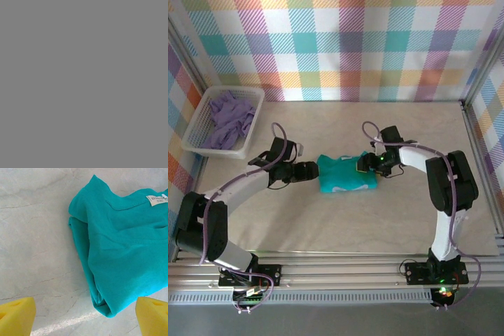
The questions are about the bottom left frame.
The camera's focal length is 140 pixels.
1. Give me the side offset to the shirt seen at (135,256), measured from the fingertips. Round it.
6 centimetres right, approximately.
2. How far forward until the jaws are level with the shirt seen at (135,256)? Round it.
About 7 centimetres, forward only.
